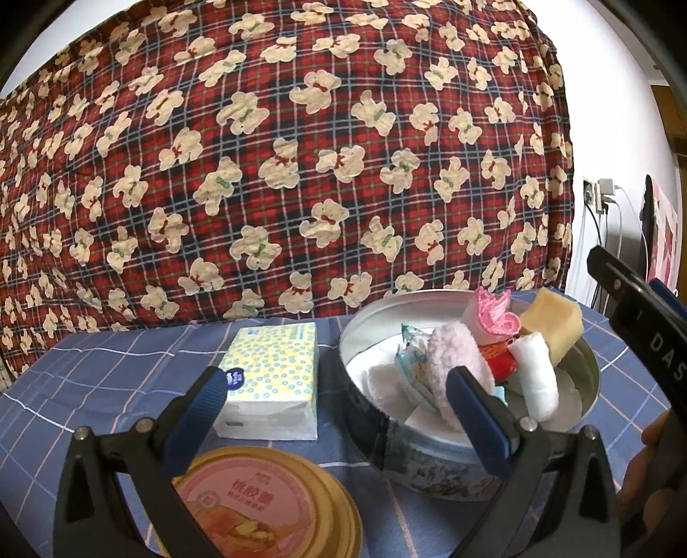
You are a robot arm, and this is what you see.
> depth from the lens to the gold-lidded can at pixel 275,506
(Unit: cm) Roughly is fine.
10 cm
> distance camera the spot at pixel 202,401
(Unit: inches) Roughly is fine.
3 in
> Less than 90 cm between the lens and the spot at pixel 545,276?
yes
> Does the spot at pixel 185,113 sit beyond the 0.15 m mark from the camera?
yes
